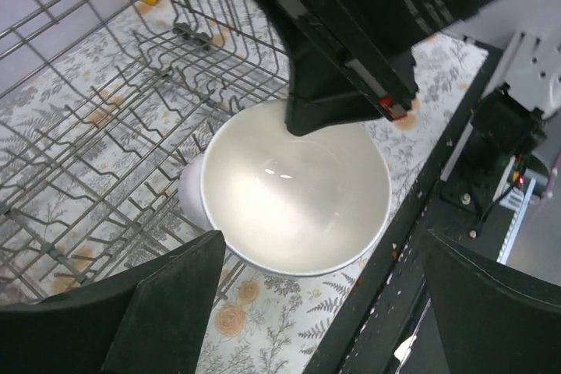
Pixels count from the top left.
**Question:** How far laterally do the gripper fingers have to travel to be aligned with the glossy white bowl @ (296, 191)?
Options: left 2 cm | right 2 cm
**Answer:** left 2 cm

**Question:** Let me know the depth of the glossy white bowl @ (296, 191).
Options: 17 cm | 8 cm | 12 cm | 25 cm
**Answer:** 25 cm

